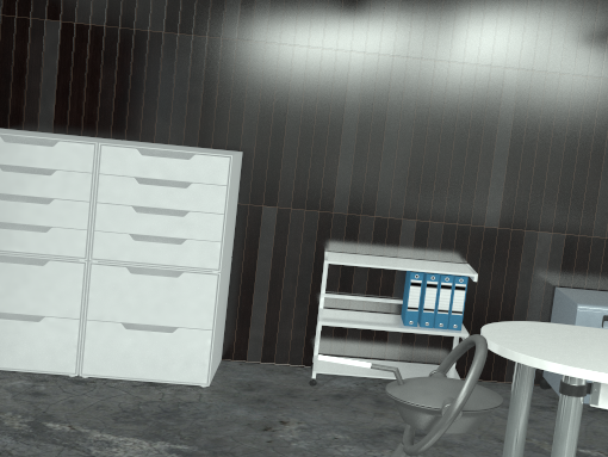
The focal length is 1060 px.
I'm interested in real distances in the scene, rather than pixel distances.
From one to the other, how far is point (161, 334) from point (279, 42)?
1.68 metres

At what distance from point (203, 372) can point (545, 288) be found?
6.42ft

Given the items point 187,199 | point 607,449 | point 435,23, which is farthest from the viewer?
point 435,23

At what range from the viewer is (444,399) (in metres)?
1.02

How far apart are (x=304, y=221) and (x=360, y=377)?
91 centimetres

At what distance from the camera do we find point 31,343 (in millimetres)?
5355

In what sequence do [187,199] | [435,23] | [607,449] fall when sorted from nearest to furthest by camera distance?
[607,449] < [187,199] < [435,23]

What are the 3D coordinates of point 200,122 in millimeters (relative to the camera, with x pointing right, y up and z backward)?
(-551, 572, -5790)

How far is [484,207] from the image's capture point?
19.0 ft

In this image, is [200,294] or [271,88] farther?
[271,88]

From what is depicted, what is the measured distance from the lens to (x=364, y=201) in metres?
5.81

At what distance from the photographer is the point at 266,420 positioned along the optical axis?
488 centimetres

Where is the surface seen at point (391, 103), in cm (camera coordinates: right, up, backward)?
(48, 68, -575)

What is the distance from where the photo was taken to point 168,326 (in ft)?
17.5

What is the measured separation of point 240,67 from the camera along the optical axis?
5753 mm

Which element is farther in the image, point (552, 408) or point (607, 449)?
point (552, 408)

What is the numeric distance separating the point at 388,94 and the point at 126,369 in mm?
1989

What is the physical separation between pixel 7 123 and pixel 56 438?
6.79 feet

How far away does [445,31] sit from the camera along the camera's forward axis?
5.71 metres

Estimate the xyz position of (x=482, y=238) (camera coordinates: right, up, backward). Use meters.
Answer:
(0.99, -0.05, -5.82)

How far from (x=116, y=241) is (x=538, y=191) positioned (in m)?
2.28

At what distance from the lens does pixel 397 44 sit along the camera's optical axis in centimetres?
572

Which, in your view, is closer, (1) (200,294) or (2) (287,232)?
(1) (200,294)
